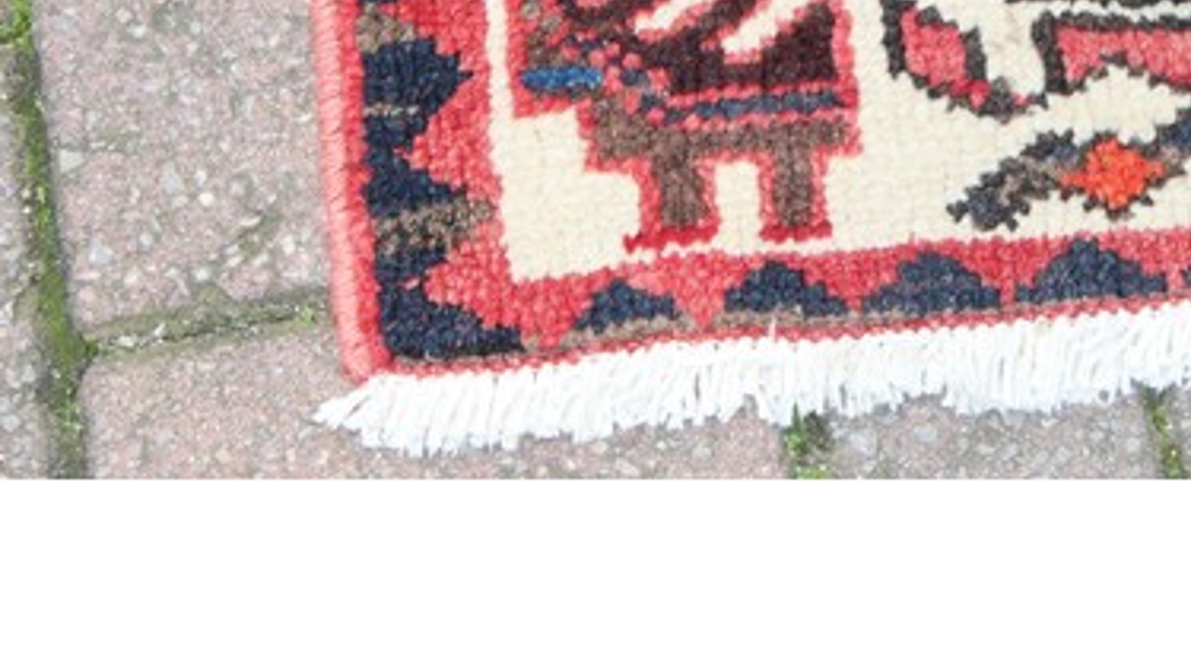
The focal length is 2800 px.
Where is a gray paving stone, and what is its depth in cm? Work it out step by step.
Position in the image: (287, 439)
Edge pixels: (84, 395), (776, 465)
Apparent span = sqrt((776 - 84)**2 + (465 - 395)**2) = 696 px
Physical span ~ 20.0 cm
Depth = focal length * physical span / apparent span = 2800 * 20.0 / 696 = 80.5 cm
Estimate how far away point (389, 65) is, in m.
0.810
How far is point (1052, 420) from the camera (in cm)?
80.8
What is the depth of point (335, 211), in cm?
80.4
